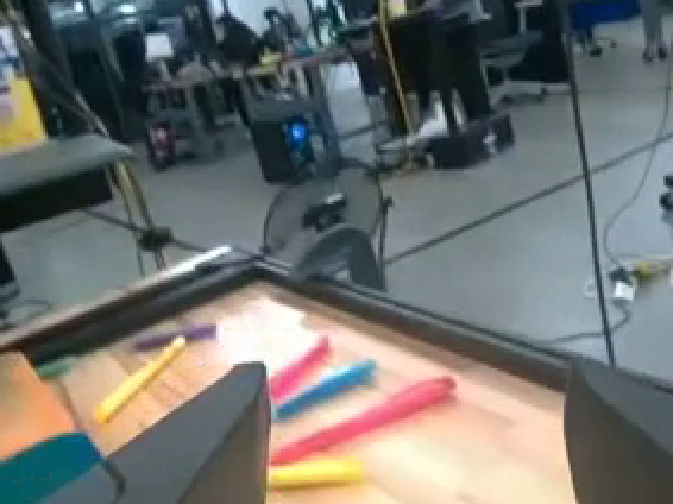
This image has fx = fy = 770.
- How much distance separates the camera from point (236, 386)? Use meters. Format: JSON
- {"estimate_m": 0.096}
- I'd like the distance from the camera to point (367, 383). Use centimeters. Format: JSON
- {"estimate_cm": 54.6}
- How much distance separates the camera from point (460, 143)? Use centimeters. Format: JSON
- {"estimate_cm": 476.1}
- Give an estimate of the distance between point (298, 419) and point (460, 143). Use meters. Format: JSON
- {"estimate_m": 4.383}
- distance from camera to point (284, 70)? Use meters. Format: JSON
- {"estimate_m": 5.546}
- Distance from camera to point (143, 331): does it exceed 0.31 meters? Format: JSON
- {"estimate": true}
